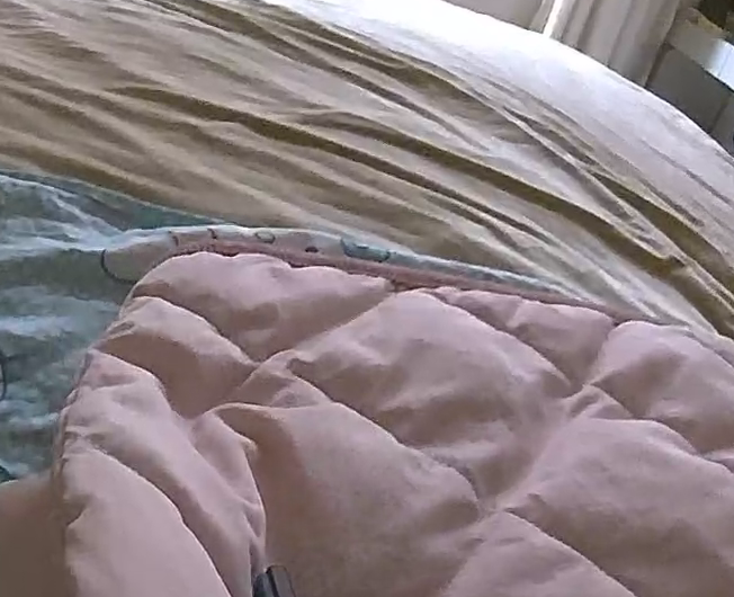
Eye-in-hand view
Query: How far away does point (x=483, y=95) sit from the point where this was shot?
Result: 0.76 m
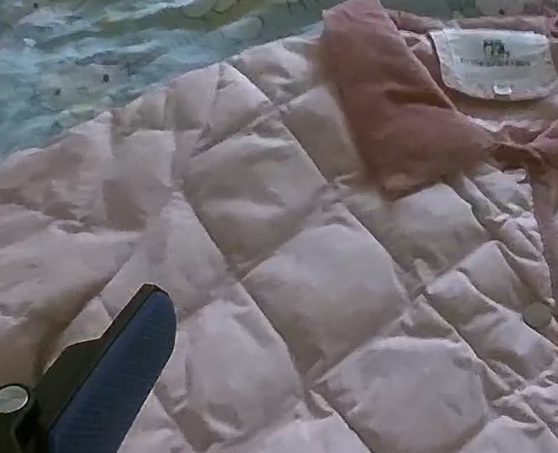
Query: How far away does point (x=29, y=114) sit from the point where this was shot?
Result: 0.41 m
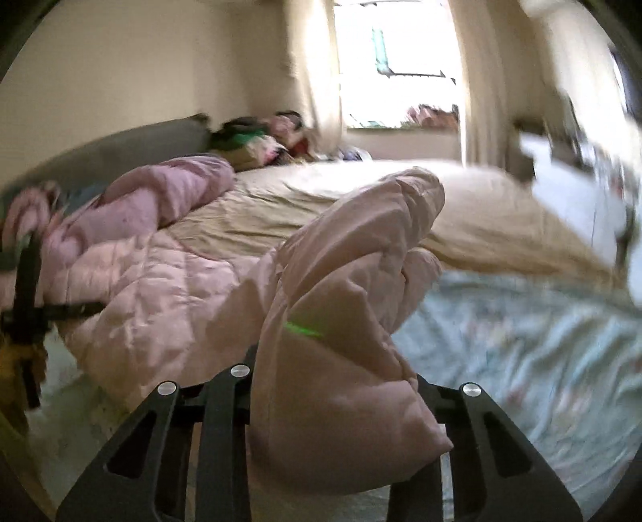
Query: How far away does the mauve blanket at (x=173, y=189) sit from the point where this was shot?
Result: 0.86 m
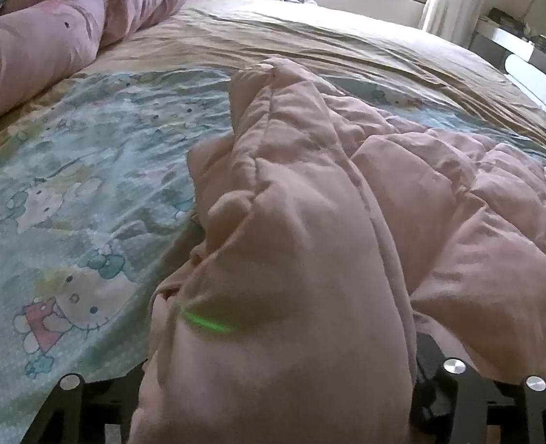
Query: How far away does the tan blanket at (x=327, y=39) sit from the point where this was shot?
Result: 0.72 m
